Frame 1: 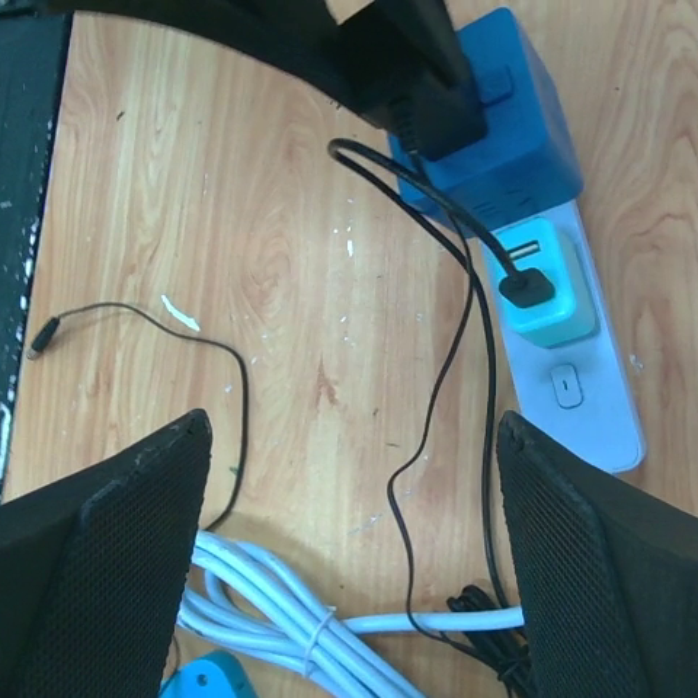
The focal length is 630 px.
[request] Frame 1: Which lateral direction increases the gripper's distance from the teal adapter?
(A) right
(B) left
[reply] (B) left
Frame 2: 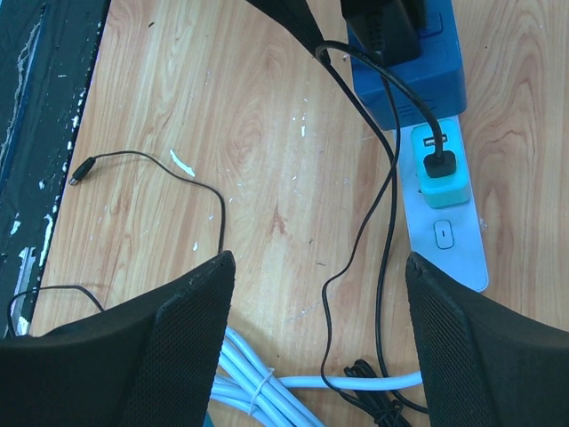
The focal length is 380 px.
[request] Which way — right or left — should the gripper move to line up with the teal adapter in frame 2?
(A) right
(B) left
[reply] (A) right
